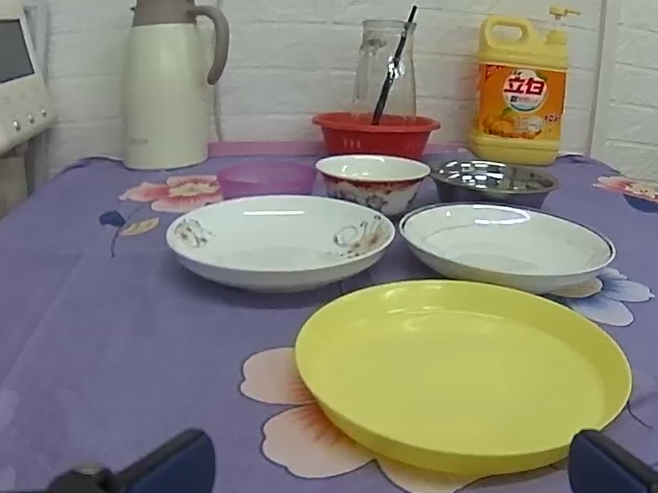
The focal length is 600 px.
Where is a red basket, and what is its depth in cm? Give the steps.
Pixel: (348, 134)
Edges: (323, 132), (427, 138)
Size in the image = √((427 − 323)² + (138 − 132)²) = 104 px
Physical size ≈ 14.6 cm
Depth = focal length × physical size ÷ size in the image = 600 × 14.6 ÷ 104 = 84.2 cm
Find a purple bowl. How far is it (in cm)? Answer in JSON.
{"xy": [286, 180], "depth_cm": 54.9}
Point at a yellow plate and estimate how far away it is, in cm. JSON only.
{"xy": [441, 375], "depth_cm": 32.9}
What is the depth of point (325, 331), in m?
0.34
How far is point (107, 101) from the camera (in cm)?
84.0
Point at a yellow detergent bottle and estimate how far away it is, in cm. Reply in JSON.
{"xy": [521, 72], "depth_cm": 86.6}
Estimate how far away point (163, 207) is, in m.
0.59
